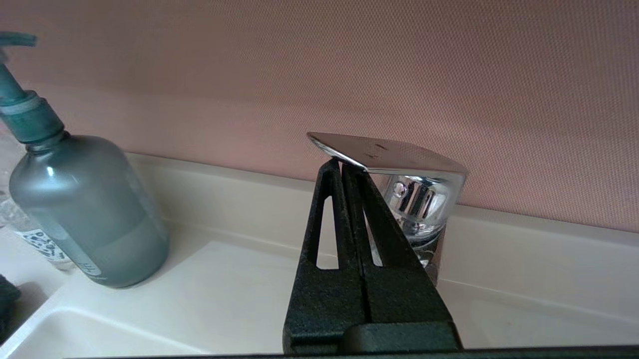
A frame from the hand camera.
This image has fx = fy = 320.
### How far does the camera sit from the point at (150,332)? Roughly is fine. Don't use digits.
Twenty-six centimetres

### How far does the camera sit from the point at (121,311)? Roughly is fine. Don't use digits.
Twenty-eight centimetres

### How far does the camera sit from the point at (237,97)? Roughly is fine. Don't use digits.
Twenty-five centimetres

